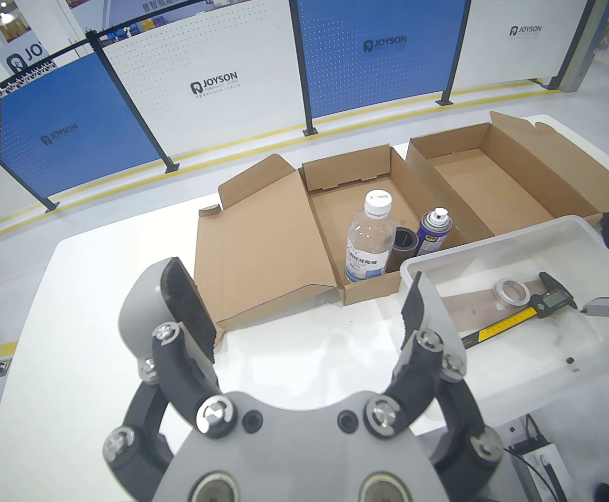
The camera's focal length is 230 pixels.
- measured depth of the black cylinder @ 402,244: 38.1cm.
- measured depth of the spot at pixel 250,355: 36.4cm.
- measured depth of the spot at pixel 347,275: 38.3cm.
